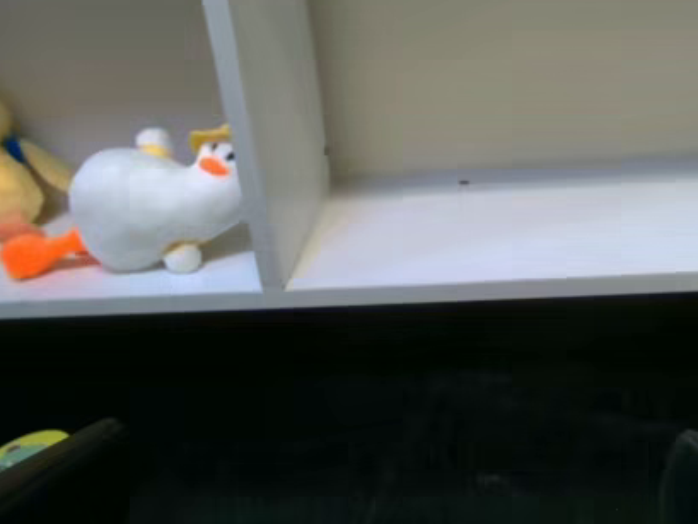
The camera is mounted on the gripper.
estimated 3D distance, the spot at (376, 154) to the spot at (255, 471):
10.4 inches.
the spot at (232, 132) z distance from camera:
11.5 inches.
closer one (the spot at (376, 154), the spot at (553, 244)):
The spot at (553, 244).
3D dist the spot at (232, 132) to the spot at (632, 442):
10.8 inches.
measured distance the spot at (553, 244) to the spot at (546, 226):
1.1 inches.
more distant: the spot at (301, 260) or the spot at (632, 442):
The spot at (301, 260).
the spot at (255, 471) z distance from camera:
12.7 inches.
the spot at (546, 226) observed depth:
14.0 inches.
